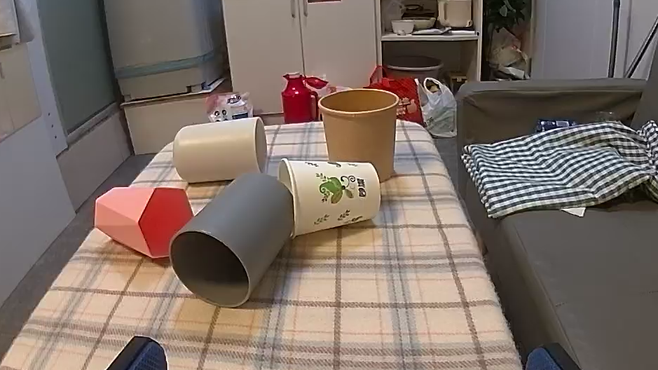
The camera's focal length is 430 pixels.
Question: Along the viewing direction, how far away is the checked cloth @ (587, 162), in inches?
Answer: The depth is 32.5 inches.

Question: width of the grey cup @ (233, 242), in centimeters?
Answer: That'd be about 6.6 centimeters.

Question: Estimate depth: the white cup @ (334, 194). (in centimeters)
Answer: I'd say 36.4 centimeters.

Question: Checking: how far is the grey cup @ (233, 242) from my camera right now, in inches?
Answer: 11.3 inches, roughly.

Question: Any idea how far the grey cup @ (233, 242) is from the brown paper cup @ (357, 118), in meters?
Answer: ~0.198 meters

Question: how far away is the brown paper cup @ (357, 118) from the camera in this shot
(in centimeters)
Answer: The depth is 42.3 centimeters.

